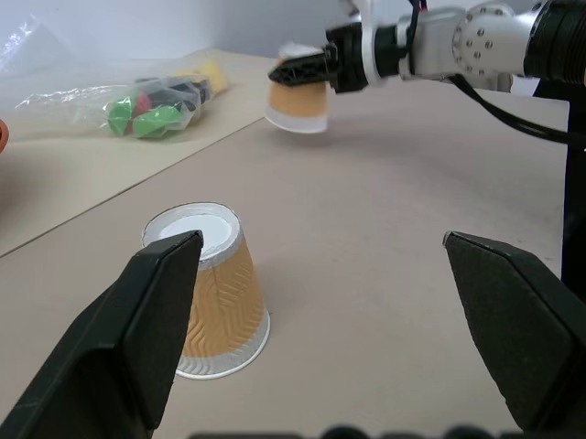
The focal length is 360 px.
Question: Give me the range from the camera to the point at (x=18, y=369). [centimeters]
Answer: Around 21 centimetres.

Question: Give me the range from the camera to the point at (x=160, y=148). [centimeters]
Answer: Around 44 centimetres.

Question: What's the camera depth reading for the point at (x=92, y=276)? [centimeters]
Answer: Around 27 centimetres.

Question: the depth at the point at (x=429, y=299)? [centimeters]
Answer: Around 25 centimetres.

Question: Which is more close to camera, the point at (x=423, y=159) or the point at (x=116, y=201)?
Answer: The point at (x=116, y=201).

Question: Please report the distance between the lens and the point at (x=481, y=352). [centimeters]
Answer: Around 8 centimetres.

Question: How much distance lies between the point at (x=160, y=148) and the point at (x=116, y=201), point to point? [centimeters]
Answer: Around 12 centimetres.

